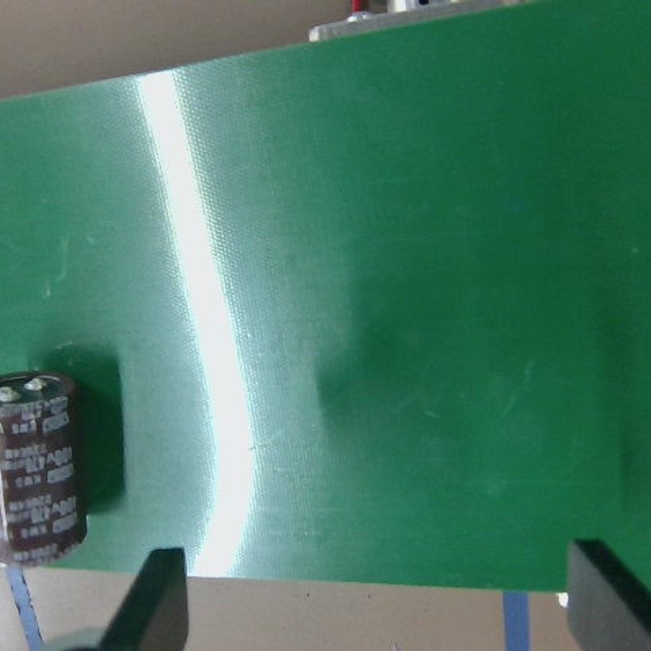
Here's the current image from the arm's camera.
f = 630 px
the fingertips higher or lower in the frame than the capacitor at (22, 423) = lower
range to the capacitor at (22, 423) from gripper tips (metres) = 0.104
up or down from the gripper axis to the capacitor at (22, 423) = up
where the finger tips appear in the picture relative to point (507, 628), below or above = above
